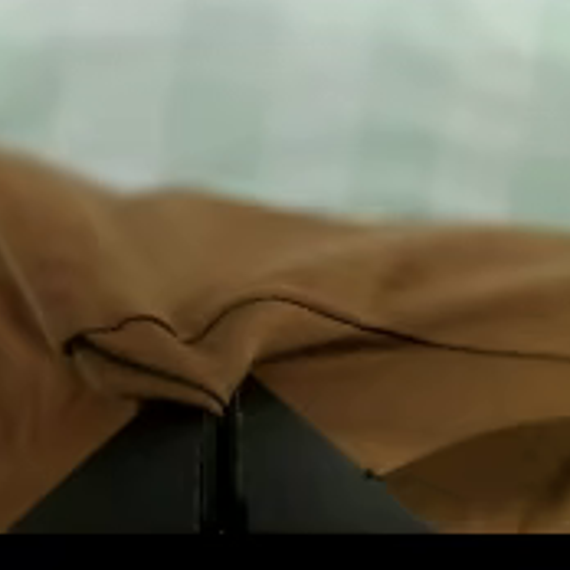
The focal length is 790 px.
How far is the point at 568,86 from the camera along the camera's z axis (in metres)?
0.346

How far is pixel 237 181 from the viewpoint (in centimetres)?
29.3

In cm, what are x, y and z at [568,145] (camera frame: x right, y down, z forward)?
(12.3, -6.1, 35.0)

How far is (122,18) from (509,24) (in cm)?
16.2

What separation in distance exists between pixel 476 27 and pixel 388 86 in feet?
0.157

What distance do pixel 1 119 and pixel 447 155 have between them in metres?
0.175

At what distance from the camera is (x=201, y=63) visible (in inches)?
11.15

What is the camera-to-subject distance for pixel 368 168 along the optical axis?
1.030 feet

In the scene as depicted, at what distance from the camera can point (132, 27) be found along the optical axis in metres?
0.272

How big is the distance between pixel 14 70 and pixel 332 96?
0.119m

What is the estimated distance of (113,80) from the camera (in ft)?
0.891

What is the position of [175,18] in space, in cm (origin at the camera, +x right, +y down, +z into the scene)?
(-3.9, -9.6, 27.8)

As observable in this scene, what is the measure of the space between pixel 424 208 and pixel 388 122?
1.50 inches

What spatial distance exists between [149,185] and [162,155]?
0.47 inches

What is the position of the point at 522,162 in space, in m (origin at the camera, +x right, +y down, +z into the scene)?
(0.101, -0.052, 0.341)

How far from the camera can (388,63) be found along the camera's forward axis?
0.313 metres

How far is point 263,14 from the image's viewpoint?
0.952 ft

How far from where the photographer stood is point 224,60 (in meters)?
0.286
